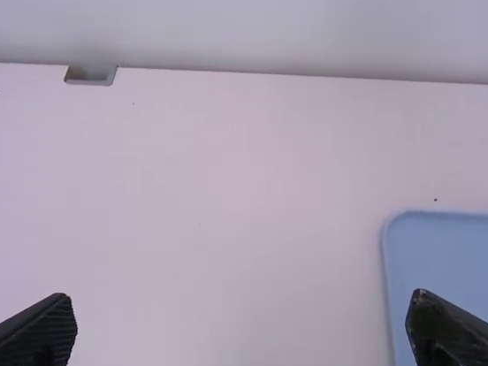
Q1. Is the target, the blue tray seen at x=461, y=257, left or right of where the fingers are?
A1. Right.

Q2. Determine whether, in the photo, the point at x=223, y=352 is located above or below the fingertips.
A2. Below.

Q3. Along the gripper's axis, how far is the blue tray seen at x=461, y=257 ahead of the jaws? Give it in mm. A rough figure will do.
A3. 196 millimeters.

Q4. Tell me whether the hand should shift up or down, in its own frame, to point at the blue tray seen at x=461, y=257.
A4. Down.

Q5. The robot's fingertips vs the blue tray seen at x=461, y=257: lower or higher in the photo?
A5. Lower.

